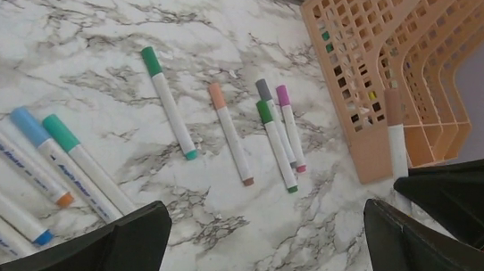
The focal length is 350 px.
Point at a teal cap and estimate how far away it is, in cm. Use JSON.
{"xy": [52, 123], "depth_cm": 27.4}
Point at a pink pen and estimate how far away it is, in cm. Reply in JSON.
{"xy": [282, 92], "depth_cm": 47.7}
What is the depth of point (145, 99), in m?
0.345
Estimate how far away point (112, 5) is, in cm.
35.3
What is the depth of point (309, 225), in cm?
44.2
